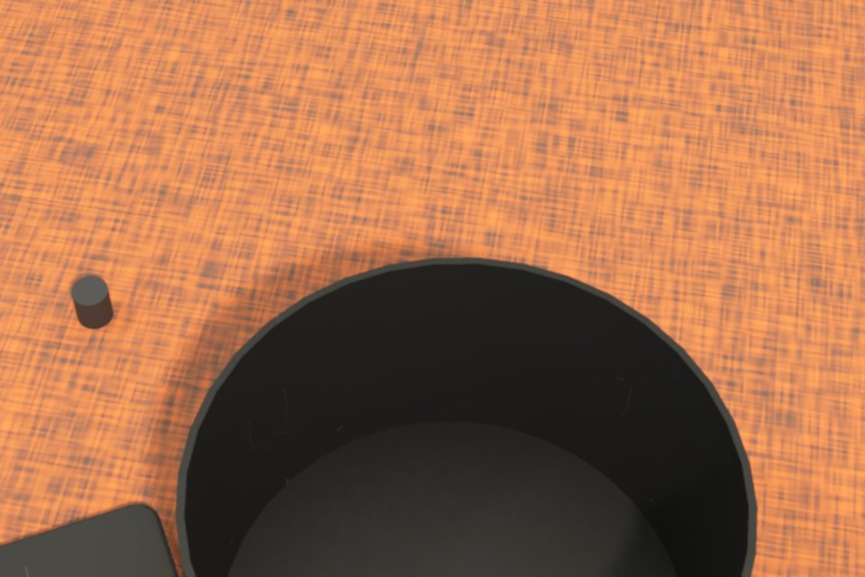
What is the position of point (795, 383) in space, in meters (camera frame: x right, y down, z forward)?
(0.162, 0.042, 0.729)

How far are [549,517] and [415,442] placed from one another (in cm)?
6.6

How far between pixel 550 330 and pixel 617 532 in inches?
3.83

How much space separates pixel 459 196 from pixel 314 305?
191mm

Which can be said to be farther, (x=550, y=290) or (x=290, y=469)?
(x=290, y=469)

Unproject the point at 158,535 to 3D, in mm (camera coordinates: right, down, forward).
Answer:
(-112, 101, 668)

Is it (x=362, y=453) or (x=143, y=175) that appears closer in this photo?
(x=362, y=453)

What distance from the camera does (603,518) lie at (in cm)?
68.3

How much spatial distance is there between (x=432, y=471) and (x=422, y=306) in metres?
0.090

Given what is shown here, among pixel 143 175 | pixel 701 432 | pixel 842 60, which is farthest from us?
pixel 842 60

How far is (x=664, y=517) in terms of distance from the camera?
0.666m

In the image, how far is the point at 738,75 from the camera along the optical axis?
83.7 centimetres

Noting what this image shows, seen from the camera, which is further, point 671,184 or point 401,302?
point 671,184

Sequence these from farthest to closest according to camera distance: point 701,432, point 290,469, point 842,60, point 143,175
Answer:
point 842,60
point 143,175
point 290,469
point 701,432

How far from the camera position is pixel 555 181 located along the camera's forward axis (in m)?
0.793

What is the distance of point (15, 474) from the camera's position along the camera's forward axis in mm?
691

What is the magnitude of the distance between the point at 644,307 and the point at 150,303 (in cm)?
22.6

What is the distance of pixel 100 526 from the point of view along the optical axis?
0.669 meters

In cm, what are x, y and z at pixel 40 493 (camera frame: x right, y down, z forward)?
(-16.5, 8.6, 68.7)

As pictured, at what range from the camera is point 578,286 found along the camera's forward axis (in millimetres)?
615

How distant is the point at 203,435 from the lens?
22.90 inches

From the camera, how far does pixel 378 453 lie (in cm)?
69.8

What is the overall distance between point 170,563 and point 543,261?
226 millimetres
